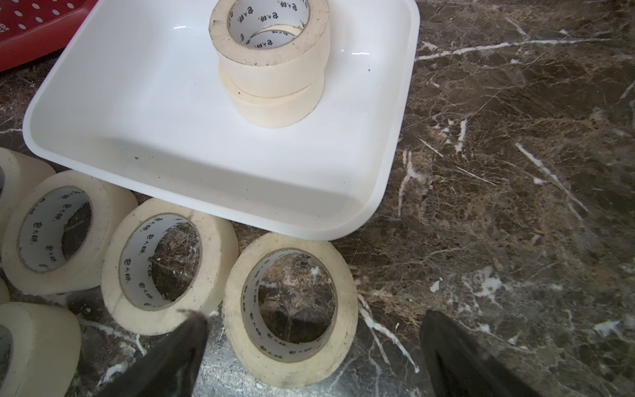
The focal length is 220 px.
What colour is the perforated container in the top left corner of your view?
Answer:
The perforated container is red.
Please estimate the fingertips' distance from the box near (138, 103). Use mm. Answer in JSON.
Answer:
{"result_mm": 353}
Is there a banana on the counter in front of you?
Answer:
No, there is no banana in view.
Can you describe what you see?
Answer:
I see a white tray holding two stacked rolls of tape, with more rolls of tape beside it on a dark brown marbled surface and part of a red container in the top left corner.
